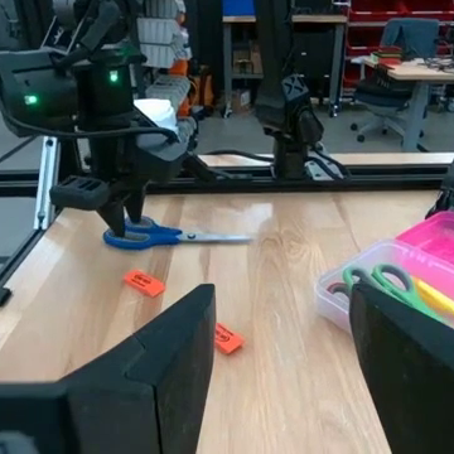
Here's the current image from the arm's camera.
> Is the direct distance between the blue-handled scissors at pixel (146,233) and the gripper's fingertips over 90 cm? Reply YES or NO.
NO.
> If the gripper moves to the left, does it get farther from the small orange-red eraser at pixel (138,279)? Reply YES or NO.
NO.
